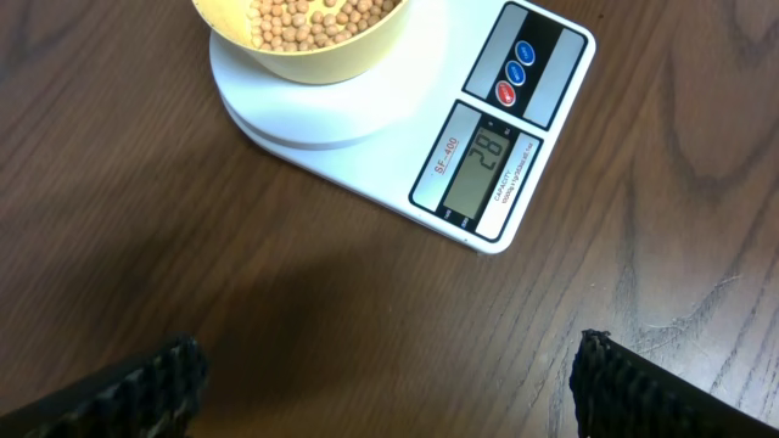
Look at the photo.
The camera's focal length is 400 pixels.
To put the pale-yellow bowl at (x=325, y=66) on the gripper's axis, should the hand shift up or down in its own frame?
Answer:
It's up in the gripper's frame.
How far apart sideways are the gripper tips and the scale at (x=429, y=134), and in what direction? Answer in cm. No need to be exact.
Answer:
About 2 cm right.
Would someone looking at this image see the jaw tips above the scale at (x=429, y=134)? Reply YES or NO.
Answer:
NO.
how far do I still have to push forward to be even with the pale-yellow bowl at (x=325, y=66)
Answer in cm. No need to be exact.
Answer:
Approximately 14 cm.
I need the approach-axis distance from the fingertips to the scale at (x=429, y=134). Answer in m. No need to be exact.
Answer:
Approx. 0.15 m.
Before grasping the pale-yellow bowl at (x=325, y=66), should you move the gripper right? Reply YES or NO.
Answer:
NO
